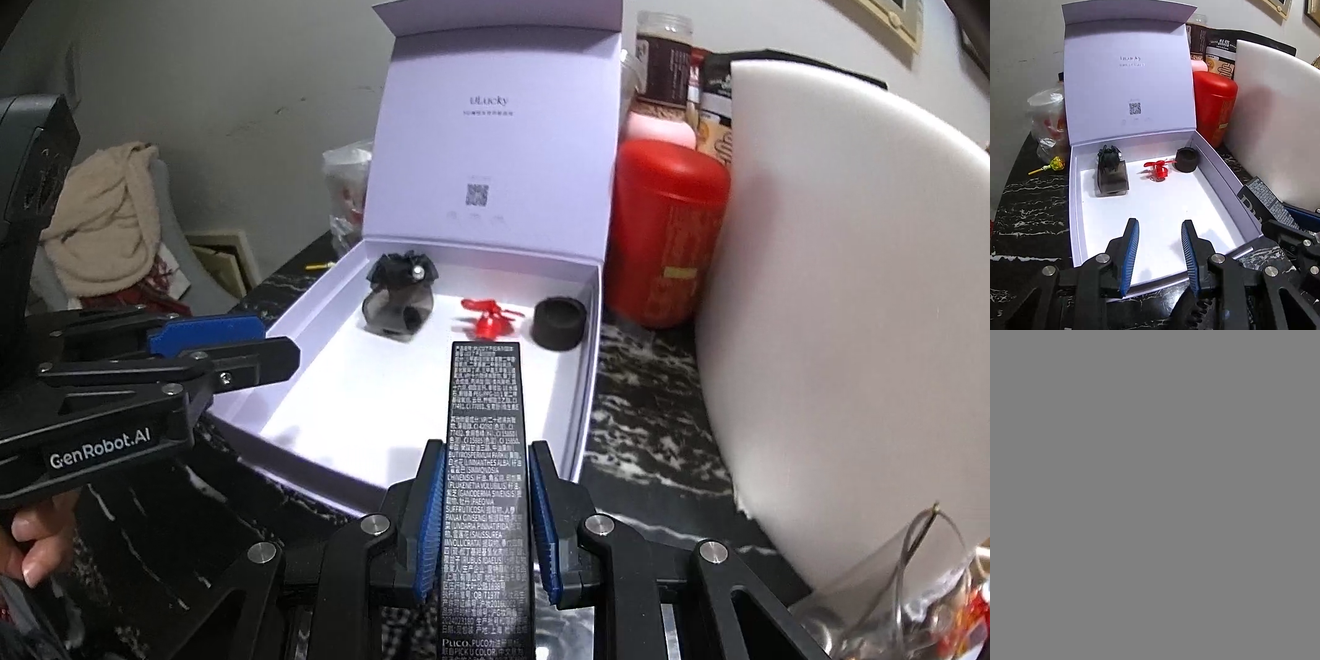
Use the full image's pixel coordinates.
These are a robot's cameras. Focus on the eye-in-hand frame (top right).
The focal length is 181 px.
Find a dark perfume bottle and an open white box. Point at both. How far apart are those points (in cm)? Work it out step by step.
Dark perfume bottle: at (1112, 175), depth: about 25.4 cm
Open white box: at (1229, 181), depth: about 25.6 cm
Offset in the image plane: about 17.3 cm
Depth offset = 25.6 - 25.4 = 0.2 cm
Straight-line distance = sqrt(offset in the image plane^2 + depth offset^2) = sqrt(17.3^2 + 0.2^2) = 17.3 cm
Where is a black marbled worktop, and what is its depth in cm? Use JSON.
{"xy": [1026, 213], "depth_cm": 23.0}
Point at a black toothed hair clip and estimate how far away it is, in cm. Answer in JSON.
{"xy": [1190, 314], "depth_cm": 14.8}
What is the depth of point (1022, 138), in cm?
43.6
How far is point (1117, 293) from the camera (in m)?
0.065
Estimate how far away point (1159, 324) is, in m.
0.151
